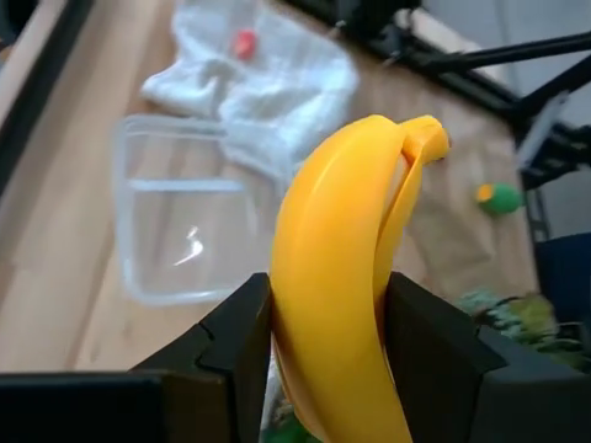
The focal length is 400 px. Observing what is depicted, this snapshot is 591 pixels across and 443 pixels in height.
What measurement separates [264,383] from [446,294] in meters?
0.51

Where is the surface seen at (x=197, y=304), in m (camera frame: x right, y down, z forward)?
(-0.095, 0.081, 0.386)

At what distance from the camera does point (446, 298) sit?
1.771ft

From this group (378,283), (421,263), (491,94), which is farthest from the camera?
(491,94)

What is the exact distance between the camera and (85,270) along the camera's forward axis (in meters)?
0.35

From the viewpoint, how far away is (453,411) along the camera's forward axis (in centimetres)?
6.7

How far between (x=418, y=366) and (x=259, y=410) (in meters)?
0.04

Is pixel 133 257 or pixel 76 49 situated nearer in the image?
pixel 133 257

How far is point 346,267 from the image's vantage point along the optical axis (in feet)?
0.29

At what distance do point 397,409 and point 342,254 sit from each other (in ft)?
0.13

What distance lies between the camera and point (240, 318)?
0.08m

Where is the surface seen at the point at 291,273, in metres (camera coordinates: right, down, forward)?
(-0.001, 0.012, 0.090)

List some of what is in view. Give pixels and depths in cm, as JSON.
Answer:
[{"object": "yellow toy banana", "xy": [342, 309], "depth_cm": 8.9}]

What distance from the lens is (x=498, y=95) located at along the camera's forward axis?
79.1 cm

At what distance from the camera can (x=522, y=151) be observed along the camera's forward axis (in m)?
0.76

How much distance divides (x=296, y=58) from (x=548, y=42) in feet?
1.41

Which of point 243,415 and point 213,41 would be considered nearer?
point 243,415

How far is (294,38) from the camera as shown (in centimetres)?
52.9
